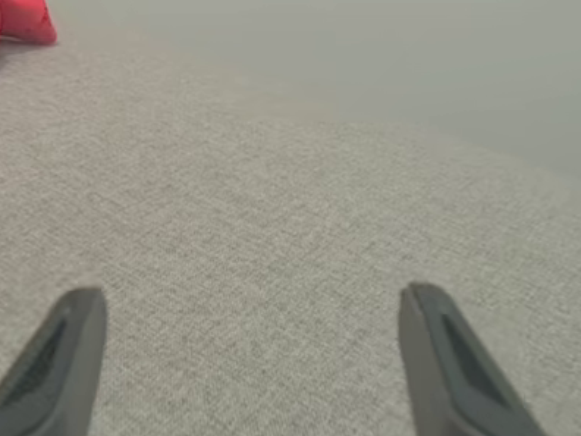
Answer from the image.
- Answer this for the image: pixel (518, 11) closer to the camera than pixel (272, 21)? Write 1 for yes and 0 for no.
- 1
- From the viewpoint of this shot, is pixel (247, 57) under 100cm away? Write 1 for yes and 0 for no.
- 1
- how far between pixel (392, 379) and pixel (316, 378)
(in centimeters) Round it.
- Around 2cm
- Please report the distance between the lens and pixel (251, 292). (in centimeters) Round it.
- Around 20cm
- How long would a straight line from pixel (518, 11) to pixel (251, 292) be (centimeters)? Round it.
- Around 44cm
